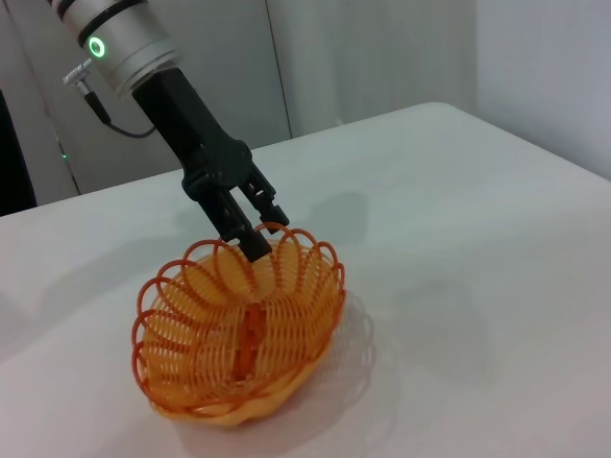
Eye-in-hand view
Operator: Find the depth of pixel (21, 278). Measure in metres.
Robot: Approx. 0.580 metres.
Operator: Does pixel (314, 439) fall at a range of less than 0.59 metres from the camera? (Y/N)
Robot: Y.
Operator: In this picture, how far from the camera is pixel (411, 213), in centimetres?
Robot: Approx. 59.0 centimetres.
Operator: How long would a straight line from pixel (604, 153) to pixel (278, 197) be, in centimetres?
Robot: Approx. 32.8 centimetres.
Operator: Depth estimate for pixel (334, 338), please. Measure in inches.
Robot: Approx. 17.7 inches.
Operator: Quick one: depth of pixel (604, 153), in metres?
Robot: Approx. 0.632 metres.
